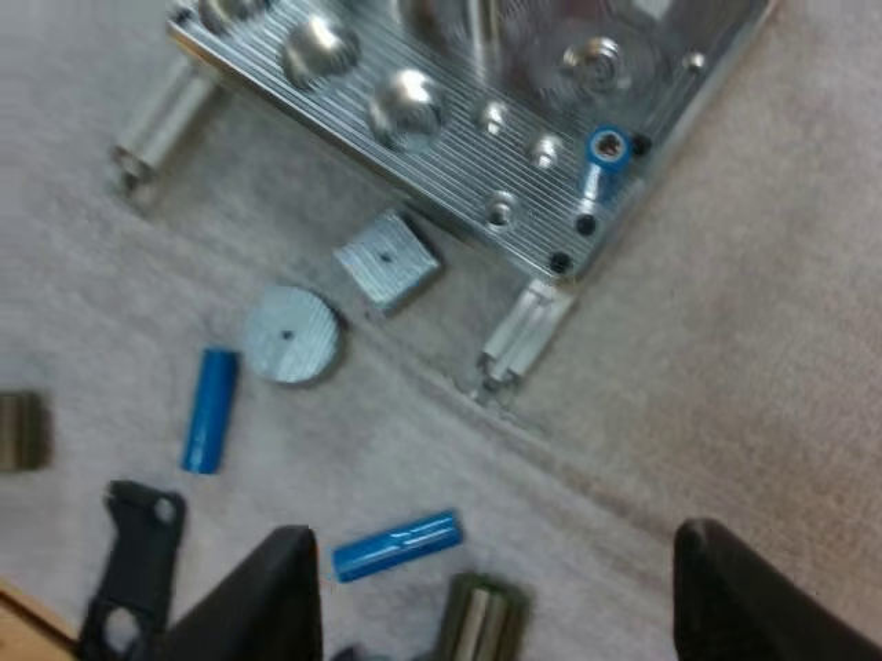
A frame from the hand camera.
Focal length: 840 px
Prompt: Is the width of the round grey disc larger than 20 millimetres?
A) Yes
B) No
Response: A

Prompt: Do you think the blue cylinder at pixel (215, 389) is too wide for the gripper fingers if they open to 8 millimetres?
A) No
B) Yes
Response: B

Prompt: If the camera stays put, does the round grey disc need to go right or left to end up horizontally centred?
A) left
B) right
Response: B

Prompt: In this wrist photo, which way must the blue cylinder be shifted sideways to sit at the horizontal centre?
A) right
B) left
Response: A

